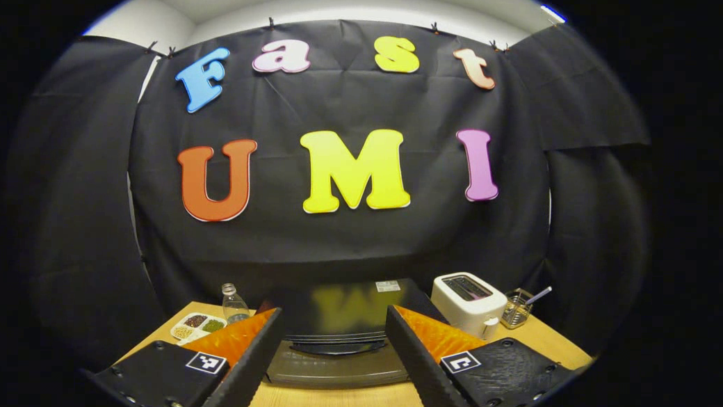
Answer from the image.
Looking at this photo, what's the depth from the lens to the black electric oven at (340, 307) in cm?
33.8 cm
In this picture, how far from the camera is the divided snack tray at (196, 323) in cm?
39.8 cm
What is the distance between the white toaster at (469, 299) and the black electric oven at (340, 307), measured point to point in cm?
26.8 cm
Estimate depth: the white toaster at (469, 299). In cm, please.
38.4 cm
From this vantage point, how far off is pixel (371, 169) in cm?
68.8 cm
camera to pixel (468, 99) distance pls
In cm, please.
70.2 cm
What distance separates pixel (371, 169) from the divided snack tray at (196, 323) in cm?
75.1 cm
